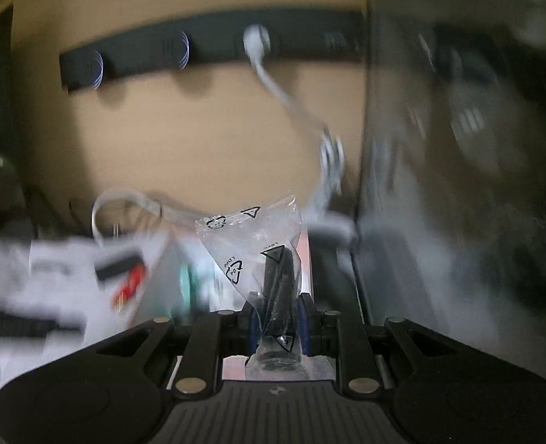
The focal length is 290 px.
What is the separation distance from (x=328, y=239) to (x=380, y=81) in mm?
232

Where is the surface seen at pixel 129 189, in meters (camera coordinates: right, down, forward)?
(-0.267, -0.060, 0.499)

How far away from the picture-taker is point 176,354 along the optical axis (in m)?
0.080

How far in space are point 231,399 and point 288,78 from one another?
1.383 ft

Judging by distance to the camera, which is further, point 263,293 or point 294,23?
point 294,23

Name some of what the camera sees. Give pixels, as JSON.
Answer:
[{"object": "clear plastic bag", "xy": [257, 239]}]

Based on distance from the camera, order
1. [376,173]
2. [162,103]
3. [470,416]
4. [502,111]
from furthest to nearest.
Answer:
[162,103] → [376,173] → [502,111] → [470,416]

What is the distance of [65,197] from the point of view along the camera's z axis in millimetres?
513

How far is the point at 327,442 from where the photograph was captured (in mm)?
39

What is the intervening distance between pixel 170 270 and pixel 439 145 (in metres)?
0.351

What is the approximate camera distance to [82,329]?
1.070 feet

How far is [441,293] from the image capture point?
179 millimetres

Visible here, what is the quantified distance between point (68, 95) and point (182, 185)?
0.292 meters

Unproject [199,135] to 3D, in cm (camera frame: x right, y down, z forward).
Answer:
(-11.7, -13.8, 44.6)

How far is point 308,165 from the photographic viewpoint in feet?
1.511

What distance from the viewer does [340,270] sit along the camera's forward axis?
0.403 m

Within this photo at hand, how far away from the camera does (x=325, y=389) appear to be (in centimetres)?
5.5

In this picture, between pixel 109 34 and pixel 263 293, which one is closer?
pixel 263 293
